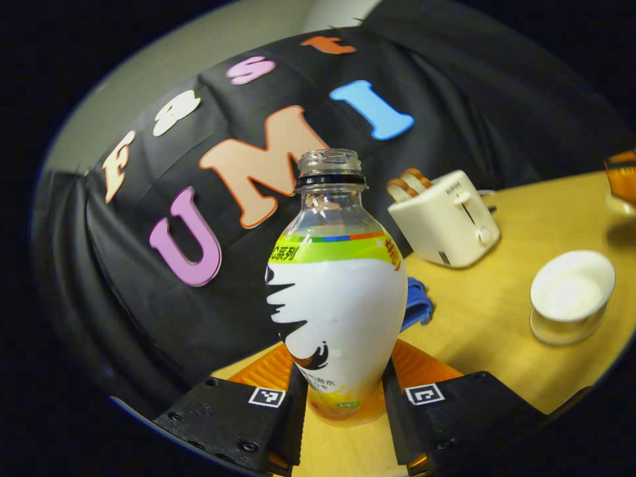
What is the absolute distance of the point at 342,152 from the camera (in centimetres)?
7.8

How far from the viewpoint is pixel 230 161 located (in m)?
0.578

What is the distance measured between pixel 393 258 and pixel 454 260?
308 millimetres

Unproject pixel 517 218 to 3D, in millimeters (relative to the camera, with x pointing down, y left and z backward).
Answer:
(-54, -424, -306)

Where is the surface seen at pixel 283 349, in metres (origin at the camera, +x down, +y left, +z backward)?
(0.073, 0.022, -0.107)

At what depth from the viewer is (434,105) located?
19.78 inches

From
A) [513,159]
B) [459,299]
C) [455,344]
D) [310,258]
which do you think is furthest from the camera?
[513,159]

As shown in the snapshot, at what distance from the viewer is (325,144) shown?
22.50 inches

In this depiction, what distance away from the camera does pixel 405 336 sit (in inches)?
9.83

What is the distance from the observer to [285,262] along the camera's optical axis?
0.072 m

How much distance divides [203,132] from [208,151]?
0.361ft

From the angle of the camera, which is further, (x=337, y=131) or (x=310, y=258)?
(x=337, y=131)

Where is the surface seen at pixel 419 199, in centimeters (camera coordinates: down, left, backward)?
(-7.2, -15.8, -30.4)

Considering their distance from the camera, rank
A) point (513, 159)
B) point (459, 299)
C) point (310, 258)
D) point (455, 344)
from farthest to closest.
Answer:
point (513, 159) → point (459, 299) → point (455, 344) → point (310, 258)

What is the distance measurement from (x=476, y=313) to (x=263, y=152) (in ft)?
2.173

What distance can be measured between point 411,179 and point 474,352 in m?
0.350

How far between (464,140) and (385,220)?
16.94 inches

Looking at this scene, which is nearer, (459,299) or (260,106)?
(459,299)

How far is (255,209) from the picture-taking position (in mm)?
590

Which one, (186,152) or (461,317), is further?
(186,152)

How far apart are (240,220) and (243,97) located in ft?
1.707

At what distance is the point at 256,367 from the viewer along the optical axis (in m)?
0.088

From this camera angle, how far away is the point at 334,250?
0.223 ft
